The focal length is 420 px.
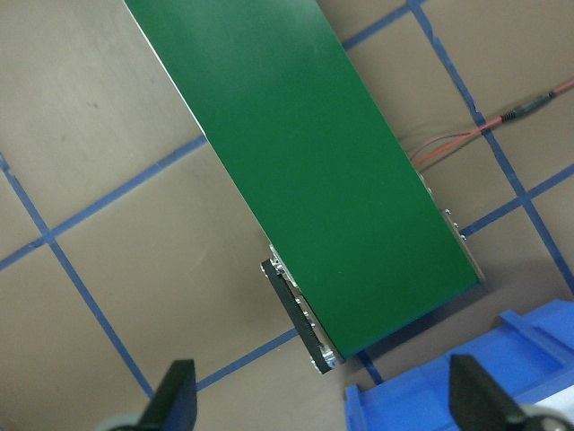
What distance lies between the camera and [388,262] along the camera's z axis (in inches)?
15.39

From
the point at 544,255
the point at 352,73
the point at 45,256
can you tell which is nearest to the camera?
the point at 352,73

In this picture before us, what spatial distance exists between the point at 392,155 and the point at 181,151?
9.04 inches

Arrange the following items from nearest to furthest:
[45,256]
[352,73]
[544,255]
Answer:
[352,73] → [544,255] → [45,256]

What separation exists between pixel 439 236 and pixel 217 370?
29.2cm

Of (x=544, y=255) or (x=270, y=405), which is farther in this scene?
(x=270, y=405)

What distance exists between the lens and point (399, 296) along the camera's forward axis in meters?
0.394

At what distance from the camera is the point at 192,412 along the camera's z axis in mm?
141

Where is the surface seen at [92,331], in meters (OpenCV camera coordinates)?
(-0.230, 0.136, 0.489)

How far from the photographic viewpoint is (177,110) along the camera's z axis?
0.459m

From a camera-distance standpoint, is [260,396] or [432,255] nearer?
[432,255]

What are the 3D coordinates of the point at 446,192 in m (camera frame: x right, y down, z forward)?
(0.171, -0.025, 0.453)

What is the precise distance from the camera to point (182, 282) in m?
0.478

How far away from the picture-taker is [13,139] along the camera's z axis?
1.550ft

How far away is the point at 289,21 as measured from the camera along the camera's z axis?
37.4 cm

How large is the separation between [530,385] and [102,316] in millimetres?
441

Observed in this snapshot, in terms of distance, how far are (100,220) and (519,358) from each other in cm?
45.8

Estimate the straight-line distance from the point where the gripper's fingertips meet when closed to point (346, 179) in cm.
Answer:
24.6

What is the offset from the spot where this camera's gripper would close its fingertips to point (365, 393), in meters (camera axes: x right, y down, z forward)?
(0.074, 0.142, 0.308)

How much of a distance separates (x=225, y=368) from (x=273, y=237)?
0.192 m

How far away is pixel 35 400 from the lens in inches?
19.74

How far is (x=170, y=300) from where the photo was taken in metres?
0.481

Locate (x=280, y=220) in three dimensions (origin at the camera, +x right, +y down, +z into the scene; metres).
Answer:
(-0.008, 0.005, 0.391)

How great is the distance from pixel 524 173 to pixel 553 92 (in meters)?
0.088

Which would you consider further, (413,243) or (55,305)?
(55,305)

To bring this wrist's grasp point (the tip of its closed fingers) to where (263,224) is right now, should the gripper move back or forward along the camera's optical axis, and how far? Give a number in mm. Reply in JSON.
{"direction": "forward", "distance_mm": 232}

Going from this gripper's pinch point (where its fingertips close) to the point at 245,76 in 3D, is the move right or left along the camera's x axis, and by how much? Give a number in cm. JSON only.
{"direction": "left", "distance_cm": 5.2}
